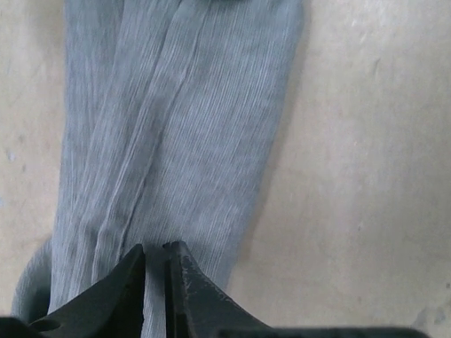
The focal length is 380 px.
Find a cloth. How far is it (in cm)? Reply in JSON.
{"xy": [181, 53], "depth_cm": 13.0}
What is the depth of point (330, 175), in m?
0.155
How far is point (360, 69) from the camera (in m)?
0.144
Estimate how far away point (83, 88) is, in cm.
14.0
